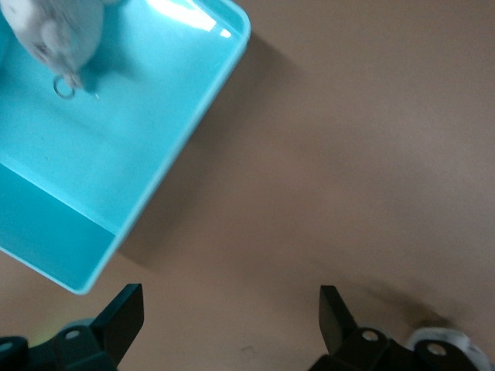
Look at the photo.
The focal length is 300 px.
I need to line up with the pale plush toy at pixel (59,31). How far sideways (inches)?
6.0 in left.
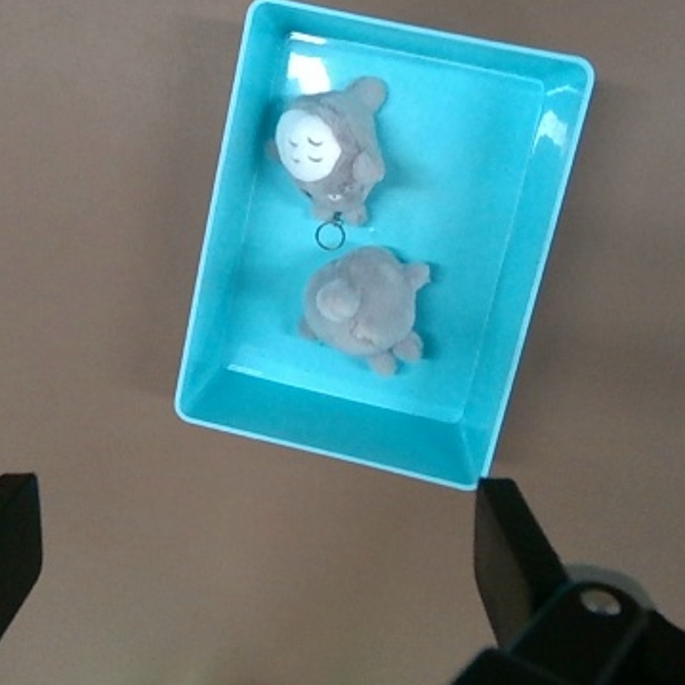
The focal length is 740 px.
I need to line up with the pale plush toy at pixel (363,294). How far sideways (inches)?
2.2 in right.
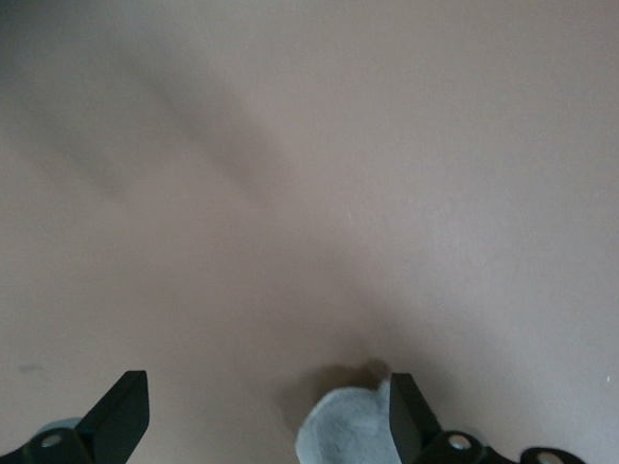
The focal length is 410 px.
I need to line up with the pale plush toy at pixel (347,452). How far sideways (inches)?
1.8 in right.
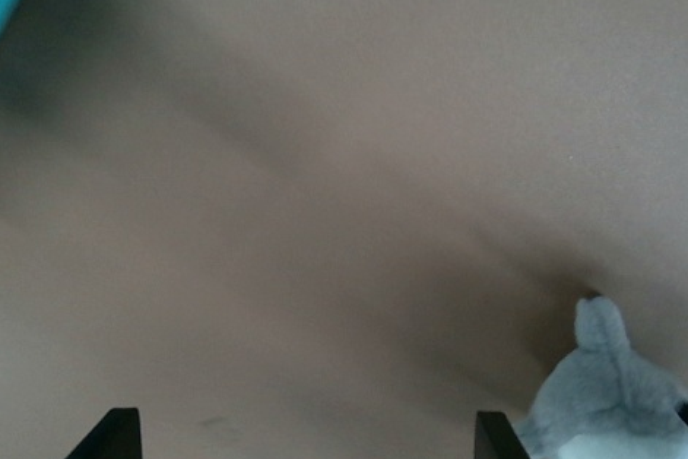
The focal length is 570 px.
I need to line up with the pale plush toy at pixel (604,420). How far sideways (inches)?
5.9 in right.
